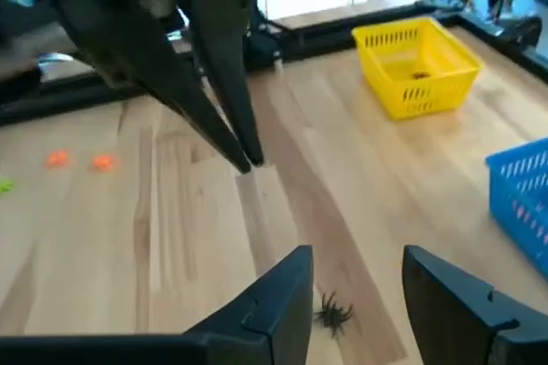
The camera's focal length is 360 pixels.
Query: What do the fingertips have to move, sideways, up/down and forward/back, to reach the black spider at (333, 315)? Measure in m. Digits only. Count right and down and forward as positive.
Result: (-0.007, +0.122, +0.125)
